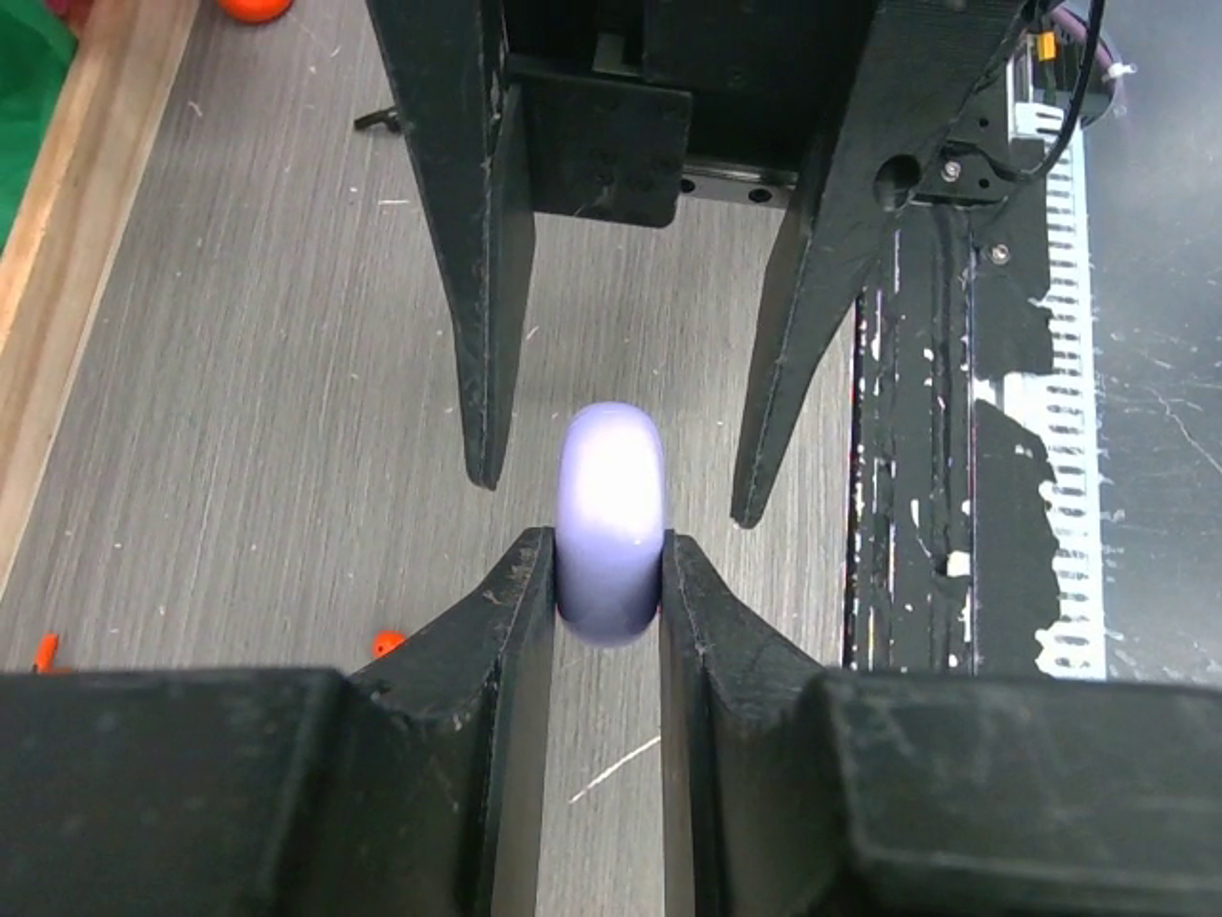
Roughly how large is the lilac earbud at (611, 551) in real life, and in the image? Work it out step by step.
Actual size: about 4.5 cm
Edge pixels: (611, 404), (611, 644)
Size in pixels = 644 - 404 = 240 px
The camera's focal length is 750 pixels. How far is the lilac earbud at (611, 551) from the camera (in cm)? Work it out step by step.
Distance from the camera = focal length * actual size / size in pixels = 750 * 4.5 / 240 = 14.1 cm
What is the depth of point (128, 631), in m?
0.370
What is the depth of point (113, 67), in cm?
39.3
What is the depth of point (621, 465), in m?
0.134
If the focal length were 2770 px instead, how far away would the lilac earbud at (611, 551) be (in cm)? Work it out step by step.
Distance from the camera = focal length * actual size / size in pixels = 2770 * 4.5 / 240 = 51.9 cm
